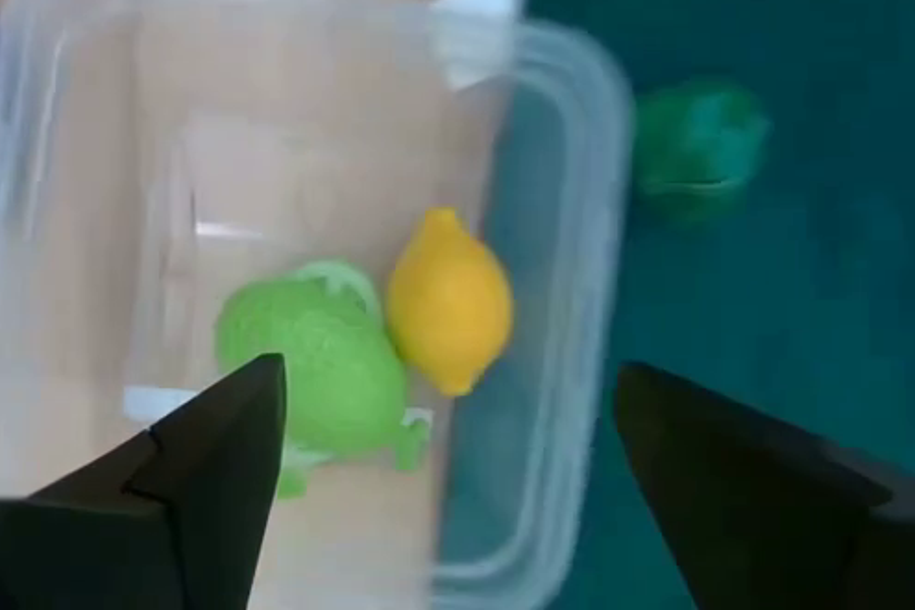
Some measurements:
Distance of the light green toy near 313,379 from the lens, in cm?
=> about 18.2 cm
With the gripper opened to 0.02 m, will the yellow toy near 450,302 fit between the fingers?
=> no
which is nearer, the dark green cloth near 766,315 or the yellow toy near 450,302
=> the yellow toy
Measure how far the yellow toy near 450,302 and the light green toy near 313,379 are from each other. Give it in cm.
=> about 5.0 cm
